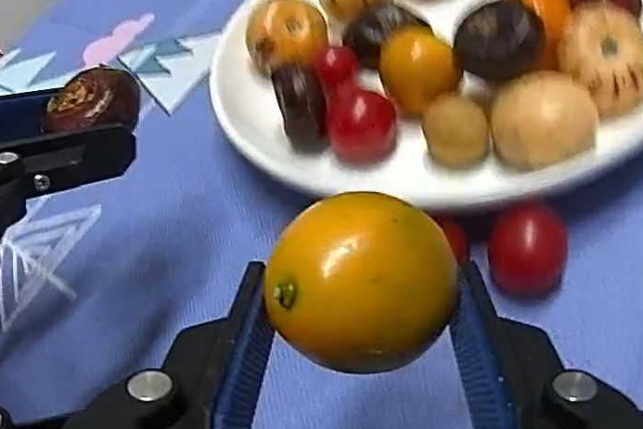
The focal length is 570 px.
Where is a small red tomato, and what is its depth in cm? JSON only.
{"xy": [531, 240], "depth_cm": 18.9}
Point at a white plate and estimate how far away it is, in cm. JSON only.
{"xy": [241, 94], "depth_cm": 29.4}
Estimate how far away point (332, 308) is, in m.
0.096
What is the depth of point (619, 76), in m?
0.224
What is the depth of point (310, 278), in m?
0.099
